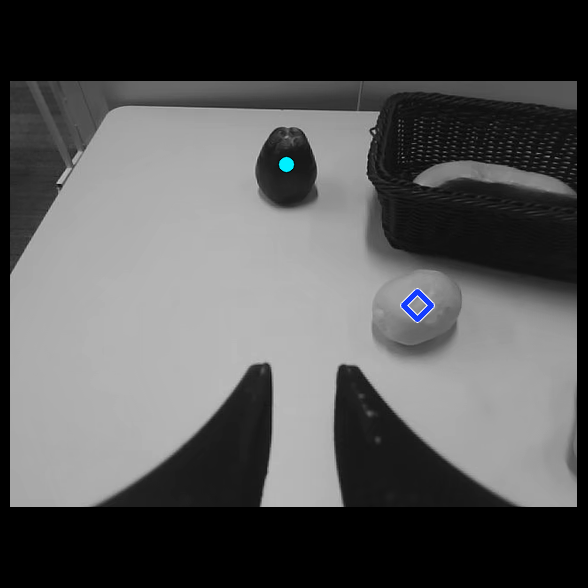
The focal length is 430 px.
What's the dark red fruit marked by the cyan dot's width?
Maybe 6.7 cm.
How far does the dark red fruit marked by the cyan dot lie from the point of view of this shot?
It's about 46.6 cm away.
